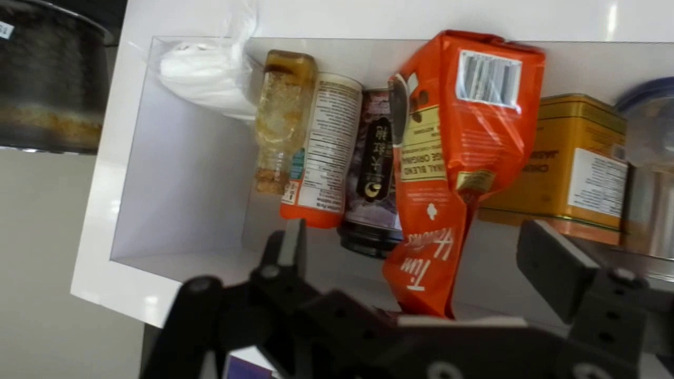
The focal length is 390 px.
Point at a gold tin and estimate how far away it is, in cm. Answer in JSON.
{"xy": [556, 137], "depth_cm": 30.8}
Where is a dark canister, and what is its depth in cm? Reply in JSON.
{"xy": [370, 157], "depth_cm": 37.4}
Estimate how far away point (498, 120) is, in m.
0.235
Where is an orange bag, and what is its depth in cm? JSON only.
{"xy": [490, 137], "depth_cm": 23.6}
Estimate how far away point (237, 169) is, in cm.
48.5
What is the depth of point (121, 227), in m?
0.349
